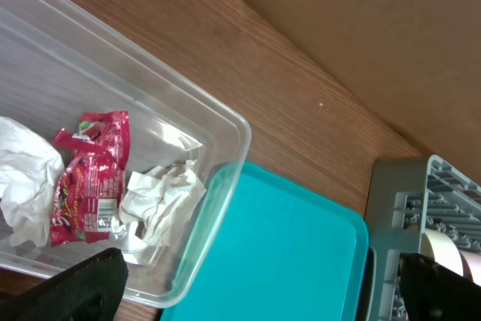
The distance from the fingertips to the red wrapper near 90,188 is 25.7cm.
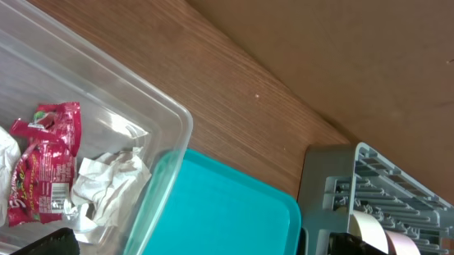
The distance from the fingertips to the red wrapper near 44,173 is 25.7cm.
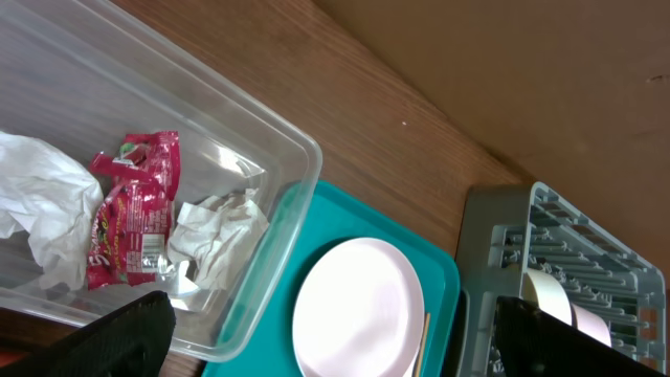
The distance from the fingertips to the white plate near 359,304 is 33.4cm.
